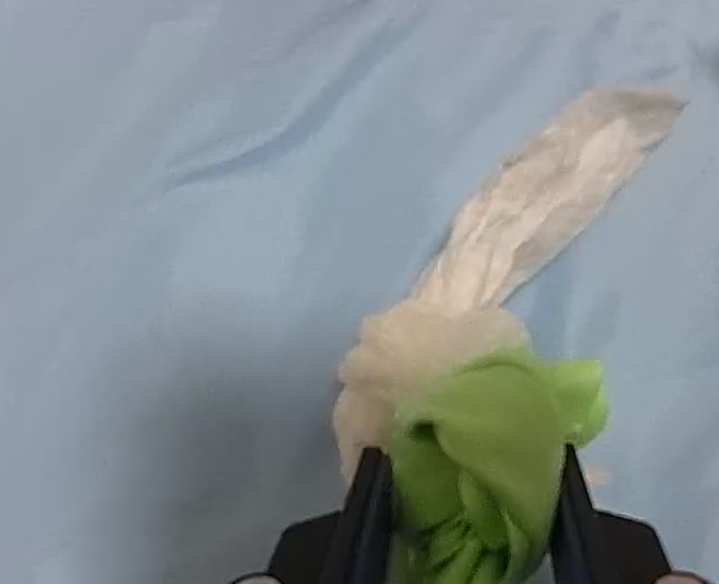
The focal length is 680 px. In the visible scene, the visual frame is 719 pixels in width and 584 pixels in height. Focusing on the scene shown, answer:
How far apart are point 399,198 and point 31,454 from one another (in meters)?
0.117

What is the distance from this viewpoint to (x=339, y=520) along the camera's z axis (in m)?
0.091

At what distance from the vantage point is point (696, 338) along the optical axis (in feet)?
0.522

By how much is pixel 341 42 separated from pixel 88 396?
130 millimetres

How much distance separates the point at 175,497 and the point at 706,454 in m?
0.128

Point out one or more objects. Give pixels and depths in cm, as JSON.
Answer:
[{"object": "green-white wad", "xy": [464, 456], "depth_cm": 10.2}]

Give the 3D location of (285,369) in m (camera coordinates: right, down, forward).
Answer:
(-0.018, 0.018, 0.159)

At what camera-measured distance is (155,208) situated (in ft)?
0.584

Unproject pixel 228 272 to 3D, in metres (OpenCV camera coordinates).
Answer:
(-0.034, -0.005, 0.170)

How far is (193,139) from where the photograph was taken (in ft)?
0.616

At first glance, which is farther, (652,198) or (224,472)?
(652,198)

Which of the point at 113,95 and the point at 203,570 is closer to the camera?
the point at 203,570

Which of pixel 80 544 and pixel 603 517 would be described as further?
pixel 80 544

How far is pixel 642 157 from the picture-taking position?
0.596 ft

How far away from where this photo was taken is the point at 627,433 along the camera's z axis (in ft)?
0.489

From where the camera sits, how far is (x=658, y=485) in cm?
14.3

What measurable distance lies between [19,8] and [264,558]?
0.710 feet

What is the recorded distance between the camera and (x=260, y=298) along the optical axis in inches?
6.55
